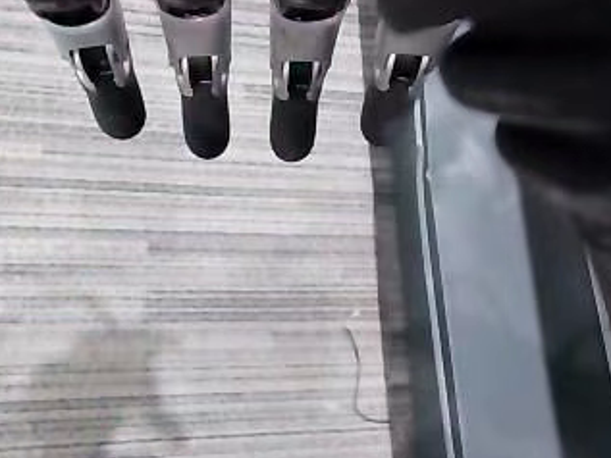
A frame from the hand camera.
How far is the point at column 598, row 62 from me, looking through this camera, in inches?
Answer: 2.4
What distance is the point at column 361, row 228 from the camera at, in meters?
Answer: 0.700
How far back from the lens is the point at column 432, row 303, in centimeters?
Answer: 54.1
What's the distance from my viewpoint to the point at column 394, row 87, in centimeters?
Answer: 15.2
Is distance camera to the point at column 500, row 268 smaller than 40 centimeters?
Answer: nope
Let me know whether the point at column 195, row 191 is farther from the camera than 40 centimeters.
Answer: yep
